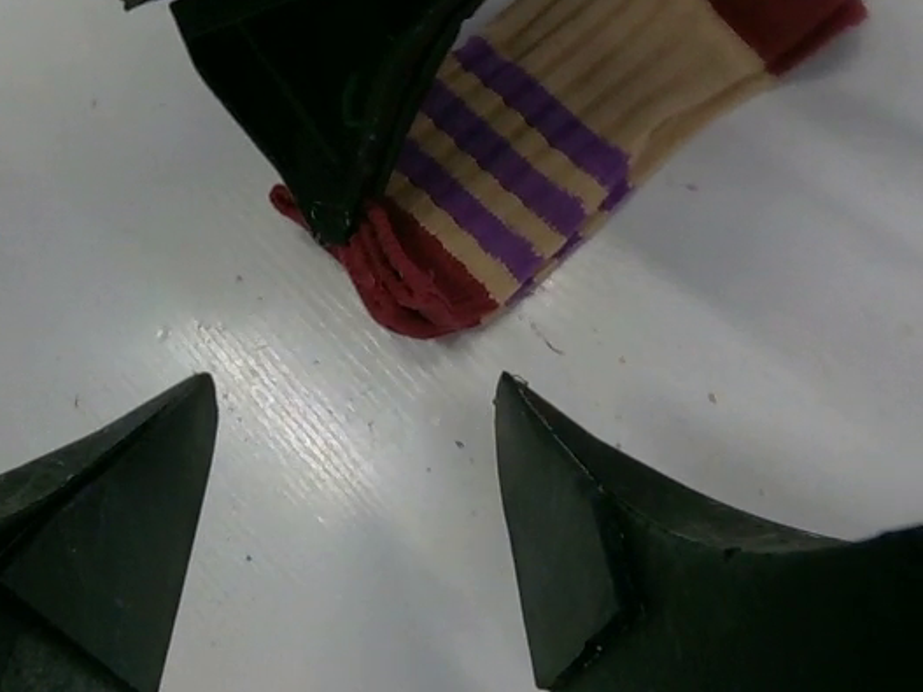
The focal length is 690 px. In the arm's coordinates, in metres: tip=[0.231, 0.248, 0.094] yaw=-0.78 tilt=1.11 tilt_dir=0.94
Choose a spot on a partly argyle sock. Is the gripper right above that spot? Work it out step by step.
Partly argyle sock: pixel (664, 16)
Where the gripper would land: (434, 417)
Offset right in the image ≈ 0.080 m
Offset up in the image ≈ 0.125 m
Image right, in the arm's axes = (cos(yaw), sin(yaw)) = (cos(-0.78), sin(-0.78)) = (0.711, -0.703)
Image up, in the arm's axes = (-sin(yaw), cos(yaw)) = (0.703, 0.711)
Move = offset right × image right + offset up × image up = 0.080 × (0.711, -0.703) + 0.125 × (0.703, 0.711) = (0.145, 0.033) m
New position = tip + move = (0.231, 0.248) + (0.145, 0.033) = (0.376, 0.281) m
Distance to move = √(0.145² + 0.033²) = 0.149 m
Lined up (within 0.02 m)? 0.149 ≥ 0.02, so no
